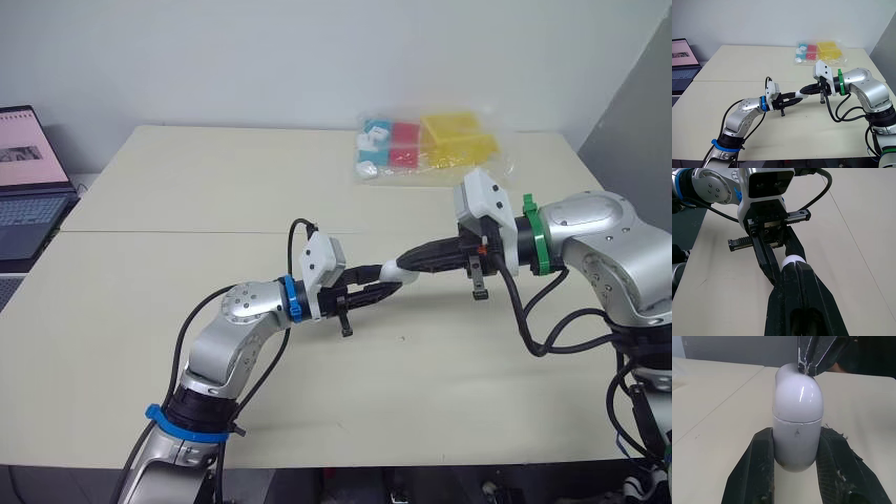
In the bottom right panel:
1. Give me the depth of the white earbud case at (797, 424).
7.3 centimeters.
2. What's the depth to pixel (735, 391)?
43.8 centimeters.
3. From the camera, how far is pixel (855, 464)?
6.6 centimeters.
4. How far is pixel (735, 391) located from the white earbud case at (797, 424)?
38.9 centimeters.
5. Any idea how far pixel (788, 422) is from pixel (751, 456)?
1.8 centimeters.
6. please estimate depth for pixel (788, 422)
7.3 centimeters.
